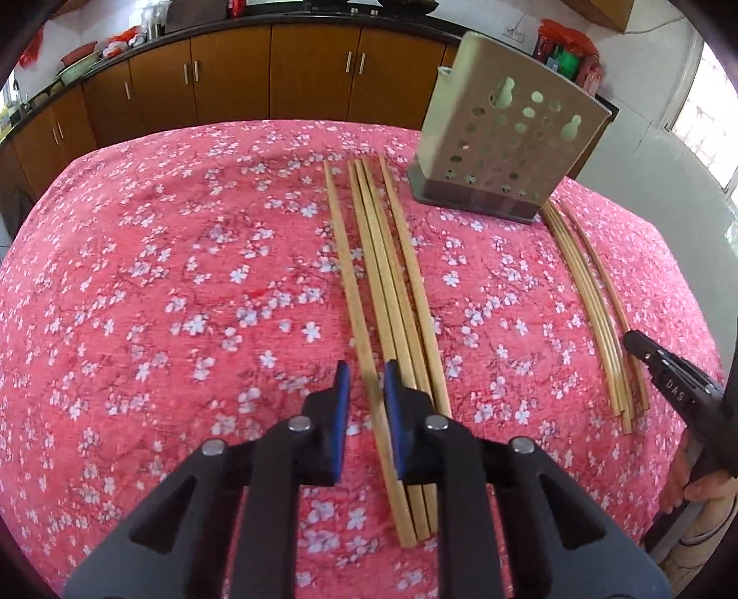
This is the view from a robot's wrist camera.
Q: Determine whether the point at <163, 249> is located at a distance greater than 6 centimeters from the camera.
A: yep
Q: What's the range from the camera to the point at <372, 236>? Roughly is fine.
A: 18 centimeters.
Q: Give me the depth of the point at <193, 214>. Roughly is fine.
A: Looks like 17 centimeters.
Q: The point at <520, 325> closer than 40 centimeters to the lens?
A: yep
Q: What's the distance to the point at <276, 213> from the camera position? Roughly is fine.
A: I'd estimate 18 centimeters.
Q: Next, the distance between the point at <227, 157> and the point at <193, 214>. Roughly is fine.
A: The distance is about 8 centimeters.
